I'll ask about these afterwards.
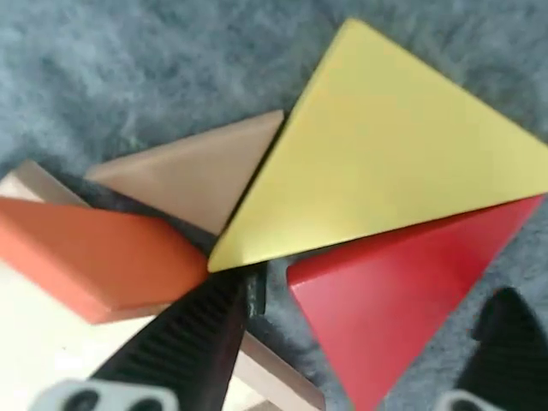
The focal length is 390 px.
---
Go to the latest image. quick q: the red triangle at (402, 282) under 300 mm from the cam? yes
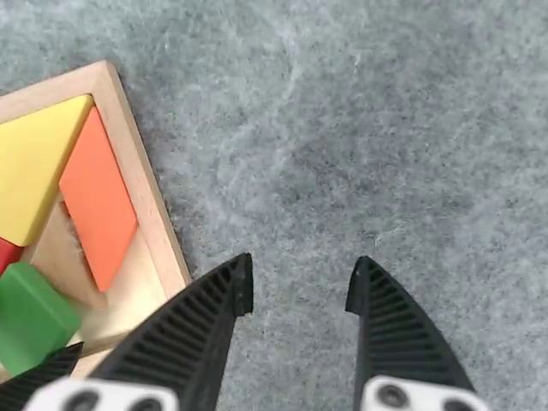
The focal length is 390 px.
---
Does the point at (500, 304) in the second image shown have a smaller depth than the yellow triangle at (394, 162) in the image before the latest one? no
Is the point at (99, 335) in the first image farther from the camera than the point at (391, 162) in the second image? no
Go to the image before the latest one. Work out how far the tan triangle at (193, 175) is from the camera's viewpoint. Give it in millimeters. about 97 mm
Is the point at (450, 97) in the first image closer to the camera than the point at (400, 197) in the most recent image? yes
